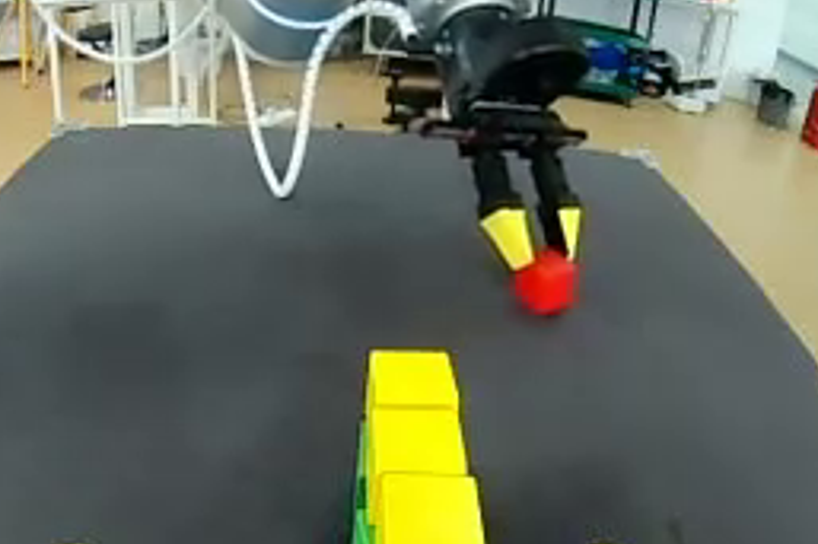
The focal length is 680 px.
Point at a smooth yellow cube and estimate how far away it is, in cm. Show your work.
Location: (412, 380)
Edges: (370, 381), (453, 381)
Apparent size = 453 - 370 = 83 px
Real size: about 3.1 cm
Depth = focal length * real size / apparent size = 680 * 3.1 / 83 = 25.4 cm
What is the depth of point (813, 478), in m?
0.328
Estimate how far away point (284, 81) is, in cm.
352.3
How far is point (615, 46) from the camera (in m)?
3.813
